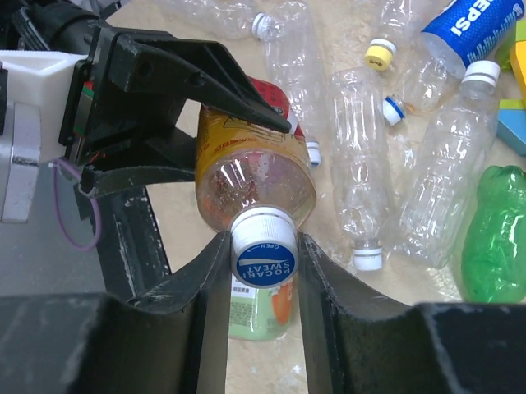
Question: Suppose the image is a map with north at the top. Is the yellow cap @ <379, 57> north of the white cap @ <264, 252>?
Answer: Yes.

Question: Which edge should a side-to-side scan start from, right or left, if the white cap @ <264, 252> is meant to come ahead of the yellow cap @ <379, 57>?
Answer: Left.

Question: For a loop over y counting down from height-1 in top-left-origin pixel coordinates, which is reached first, the yellow cap @ <379, 57> or the white cap @ <264, 252>?
Answer: The white cap.

Question: If this photo is mirrored horizontally, which side of the white cap @ <264, 252> will the yellow cap @ <379, 57> be on, right or left?
Answer: Left.

Question: A robot ignoring depth compares the image sizes of the white cap @ <264, 252> and the yellow cap @ <379, 57>. Would it underestimate or overestimate the true size of the white cap @ <264, 252> relative to the yellow cap @ <379, 57>?
Answer: Overestimate.

Question: For a time-of-flight sensor at the lens, would the yellow cap @ <379, 57> or the white cap @ <264, 252> return its echo earlier? Answer the yellow cap @ <379, 57> or the white cap @ <264, 252>.
Answer: The white cap.

